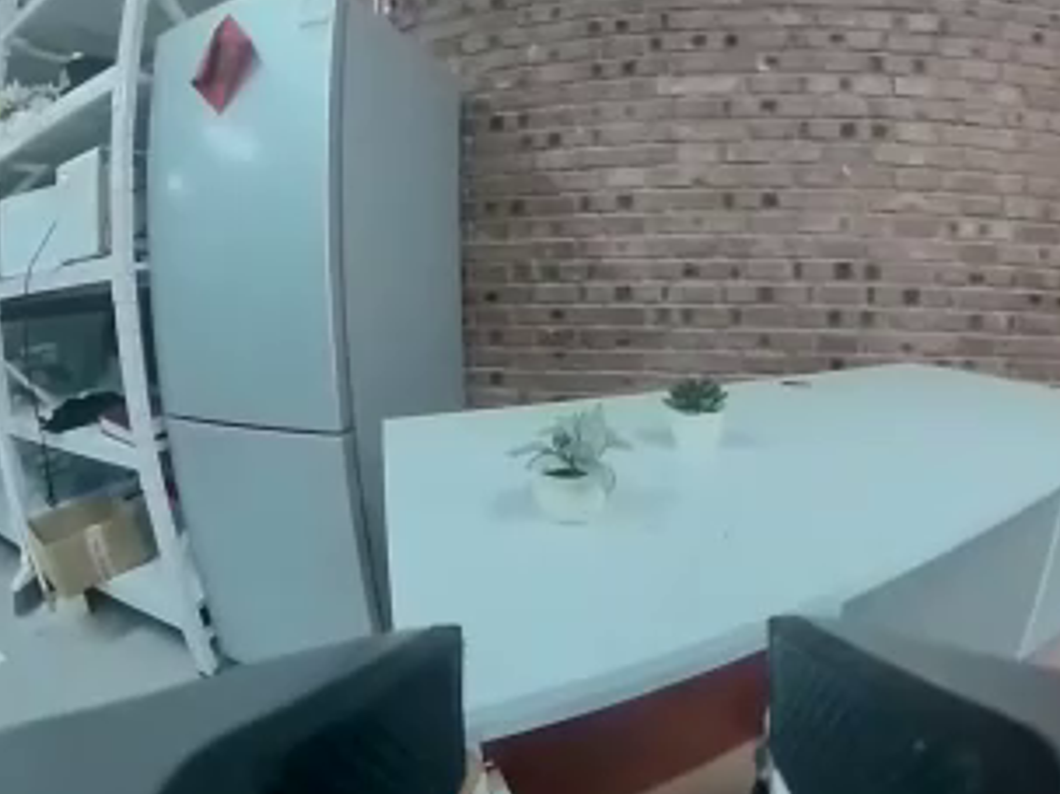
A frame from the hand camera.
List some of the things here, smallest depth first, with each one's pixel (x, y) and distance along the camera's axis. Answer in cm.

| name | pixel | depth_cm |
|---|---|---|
| small potted plant | [571, 477] | 38.5 |
| small potted plant | [694, 407] | 57.2 |

